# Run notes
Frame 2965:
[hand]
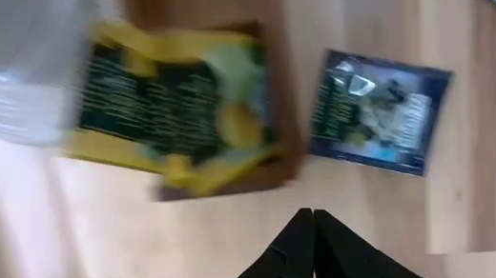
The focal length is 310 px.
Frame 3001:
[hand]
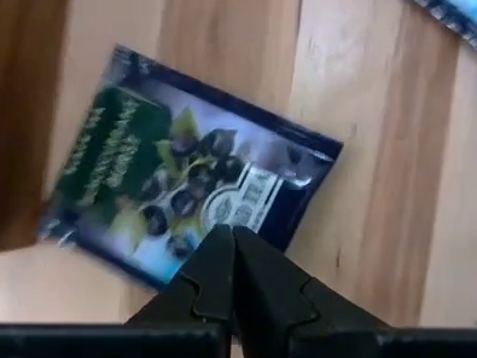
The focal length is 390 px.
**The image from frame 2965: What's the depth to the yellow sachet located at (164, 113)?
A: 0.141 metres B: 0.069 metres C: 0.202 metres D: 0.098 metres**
A

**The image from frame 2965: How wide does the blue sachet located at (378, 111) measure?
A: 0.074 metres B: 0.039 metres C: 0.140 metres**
A

